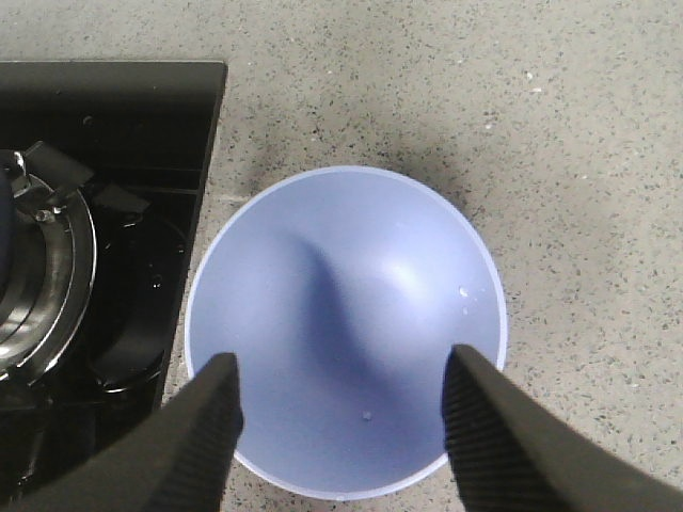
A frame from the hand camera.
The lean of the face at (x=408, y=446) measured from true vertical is 26 deg.
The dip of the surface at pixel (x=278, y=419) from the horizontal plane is 60 deg.
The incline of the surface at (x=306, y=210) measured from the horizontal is 76 deg.
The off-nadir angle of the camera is 19 deg.
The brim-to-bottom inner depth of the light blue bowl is 6.4 centimeters.
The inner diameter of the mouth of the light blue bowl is 13.9 centimeters.
